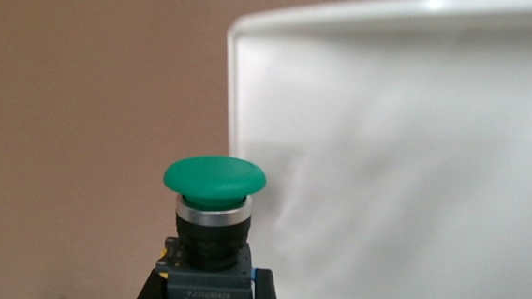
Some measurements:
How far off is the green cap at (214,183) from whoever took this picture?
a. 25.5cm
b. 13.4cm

b.

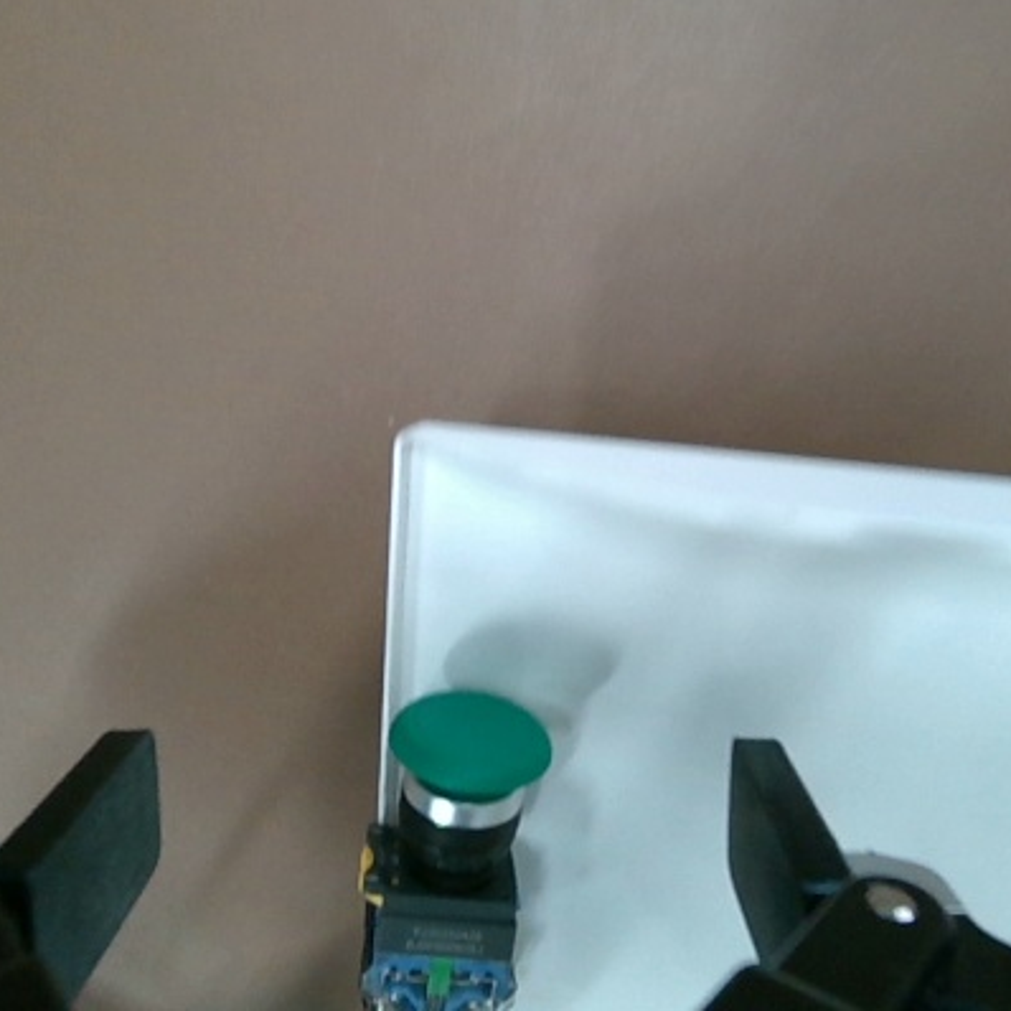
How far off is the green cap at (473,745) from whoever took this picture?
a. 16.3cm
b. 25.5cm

b.

